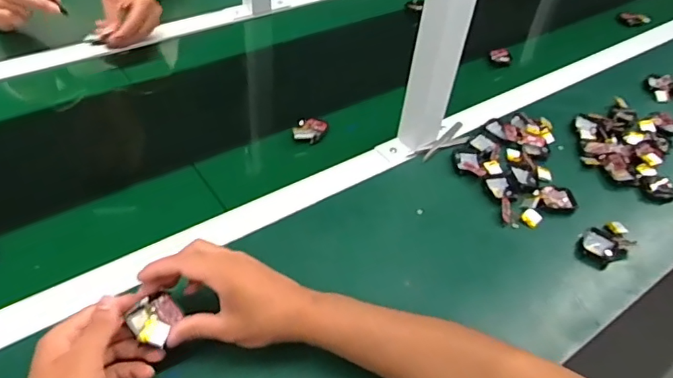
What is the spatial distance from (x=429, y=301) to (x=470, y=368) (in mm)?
148

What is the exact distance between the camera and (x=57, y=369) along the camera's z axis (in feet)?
1.183

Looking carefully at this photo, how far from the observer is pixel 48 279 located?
3.591 feet

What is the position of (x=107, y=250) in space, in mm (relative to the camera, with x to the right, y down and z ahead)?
(-513, 138, 1147)

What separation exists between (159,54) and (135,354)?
543mm

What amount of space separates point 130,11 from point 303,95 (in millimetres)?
363

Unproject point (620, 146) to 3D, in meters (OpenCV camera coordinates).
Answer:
(0.378, -0.056, 0.675)

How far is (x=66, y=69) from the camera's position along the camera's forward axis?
0.850 meters

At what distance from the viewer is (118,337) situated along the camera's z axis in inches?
17.66

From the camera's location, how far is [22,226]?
1.047 m

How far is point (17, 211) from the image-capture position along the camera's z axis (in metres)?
1.065

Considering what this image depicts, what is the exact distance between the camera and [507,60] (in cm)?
81.4

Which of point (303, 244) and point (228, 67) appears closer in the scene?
point (303, 244)

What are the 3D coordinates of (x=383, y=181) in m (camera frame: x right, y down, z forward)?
(0.058, -0.010, 0.626)

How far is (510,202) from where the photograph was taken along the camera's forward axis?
606 mm

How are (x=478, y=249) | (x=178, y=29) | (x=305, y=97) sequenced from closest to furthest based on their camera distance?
(x=478, y=249)
(x=178, y=29)
(x=305, y=97)

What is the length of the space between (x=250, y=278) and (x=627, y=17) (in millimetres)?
897

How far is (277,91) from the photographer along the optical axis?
102.3 cm

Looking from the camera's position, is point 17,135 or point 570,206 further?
point 17,135

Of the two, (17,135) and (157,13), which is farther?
(17,135)

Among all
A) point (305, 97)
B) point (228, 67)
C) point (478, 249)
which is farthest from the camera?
point (228, 67)

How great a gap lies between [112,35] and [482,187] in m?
0.563

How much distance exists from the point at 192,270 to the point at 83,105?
2.618 feet
